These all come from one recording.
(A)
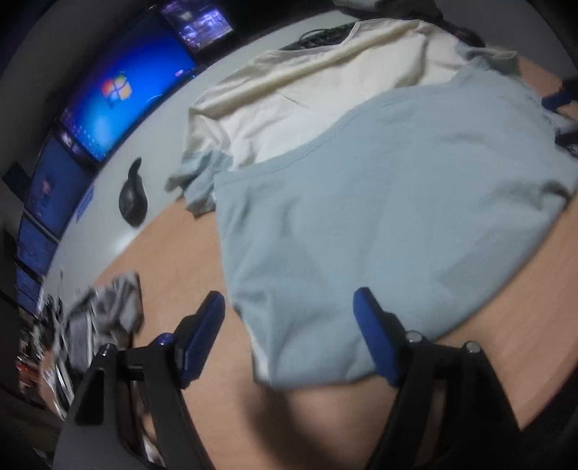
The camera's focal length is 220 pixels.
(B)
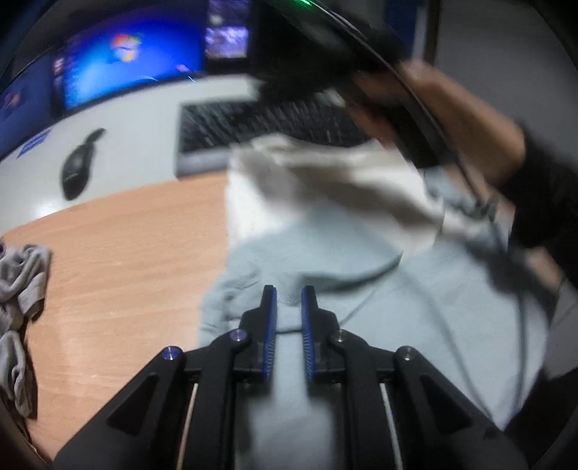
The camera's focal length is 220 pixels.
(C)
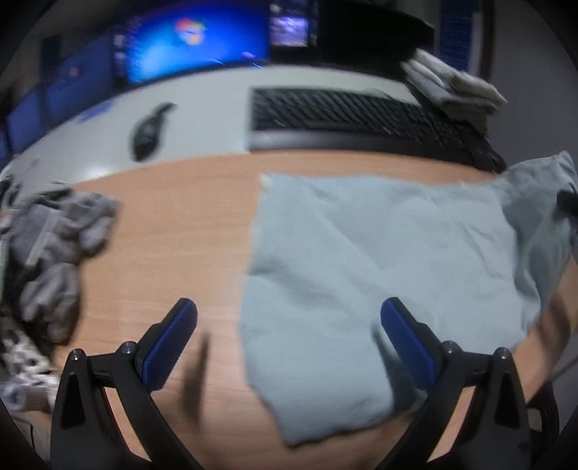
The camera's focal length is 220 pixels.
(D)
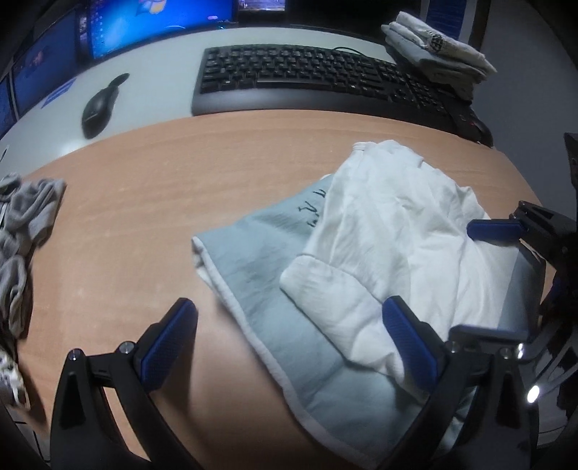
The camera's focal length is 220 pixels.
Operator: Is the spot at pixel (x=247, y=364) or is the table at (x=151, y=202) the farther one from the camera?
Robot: table at (x=151, y=202)
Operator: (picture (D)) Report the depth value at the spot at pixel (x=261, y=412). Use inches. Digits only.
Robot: 3.3
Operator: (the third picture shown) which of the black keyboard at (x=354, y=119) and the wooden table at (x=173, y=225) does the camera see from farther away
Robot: black keyboard
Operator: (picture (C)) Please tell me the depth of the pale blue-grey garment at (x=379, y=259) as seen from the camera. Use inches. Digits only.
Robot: 6.5
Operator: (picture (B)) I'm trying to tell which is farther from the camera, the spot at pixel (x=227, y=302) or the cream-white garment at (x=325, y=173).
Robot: cream-white garment at (x=325, y=173)
